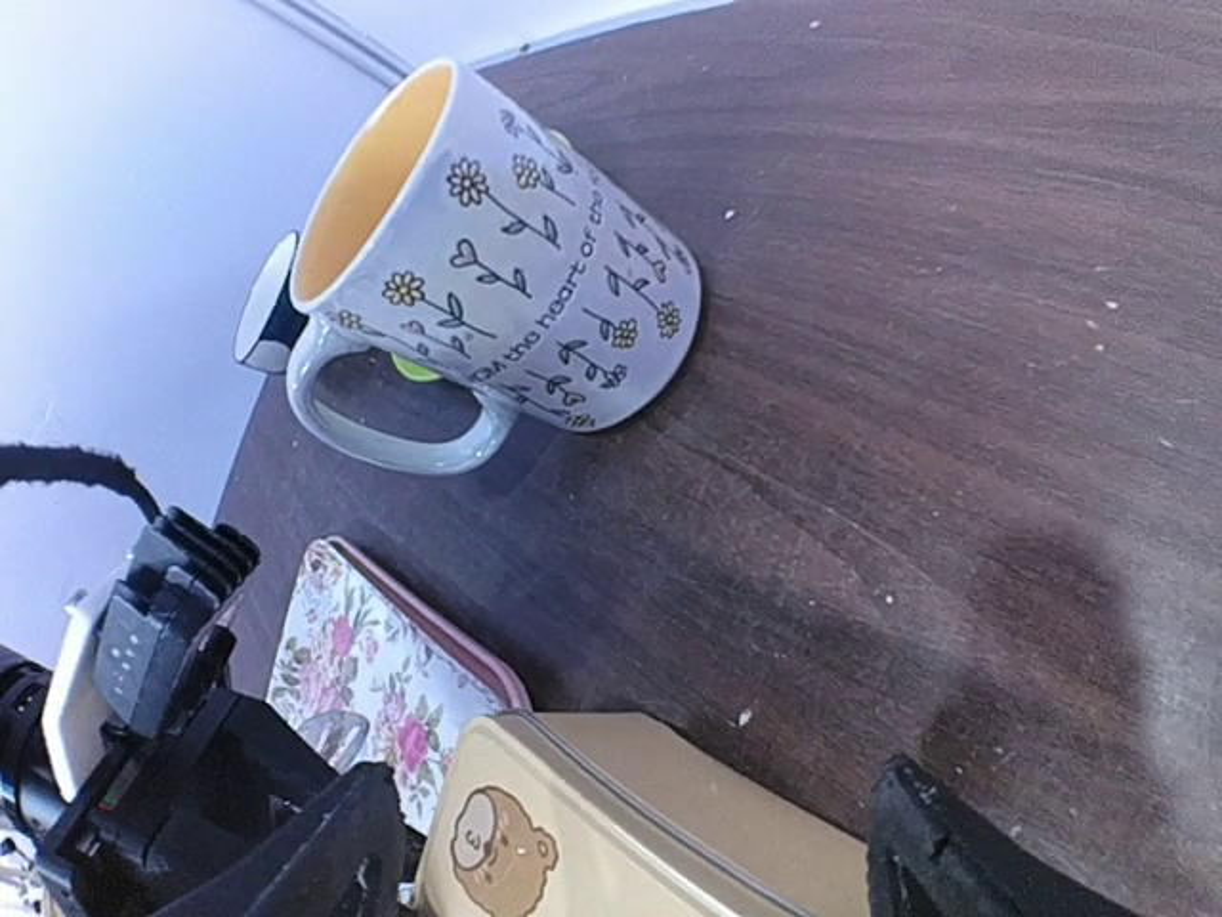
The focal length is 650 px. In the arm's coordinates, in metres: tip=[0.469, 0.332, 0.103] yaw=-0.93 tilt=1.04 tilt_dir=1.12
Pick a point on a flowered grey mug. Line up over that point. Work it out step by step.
Flowered grey mug: pixel (487, 249)
Spot straight below the gripper: (834, 769)
Offset right in the picture ≈ -0.036 m
Offset up in the picture ≈ 0.128 m
Picture right, in the arm's axes = (cos(yaw), sin(yaw)) = (cos(-0.93), sin(-0.93)) = (0.598, -0.802)
Picture up, in the arm's axes = (-sin(yaw), cos(yaw)) = (0.802, 0.598)
Move = offset right × picture right + offset up × picture up = -0.036 × (0.598, -0.802) + 0.128 × (0.802, 0.598) = (0.081, 0.105) m
New position = tip + move = (0.469, 0.332) + (0.081, 0.105) = (0.550, 0.437) m
Distance to move = √(0.081² + 0.105²) = 0.133 m
Lined up before the move (within 0.02 m)? 0.133 ≥ 0.02, so no
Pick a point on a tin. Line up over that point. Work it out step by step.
Tin: pixel (631, 803)
Spot straight below the gripper: (834, 769)
Offset right in the picture ≈ -0.027 m
Offset up in the picture ≈ -0.003 m
Picture right, in the arm's axes = (cos(yaw), sin(yaw)) = (cos(-0.93), sin(-0.93)) = (0.598, -0.802)
Picture up, in the arm's axes = (-sin(yaw), cos(yaw)) = (0.802, 0.598)
Move = offset right × picture right + offset up × picture up = -0.027 × (0.598, -0.802) + (-0.003) × (0.802, 0.598) = (-0.019, 0.020) m
New position = tip + move = (0.469, 0.332) + (-0.019, 0.020) = (0.450, 0.352) m
Distance to move = √((-0.019)² + 0.020²) = 0.028 m
Lined up before the move (within 0.02 m)? 0.028 ≥ 0.02, so no
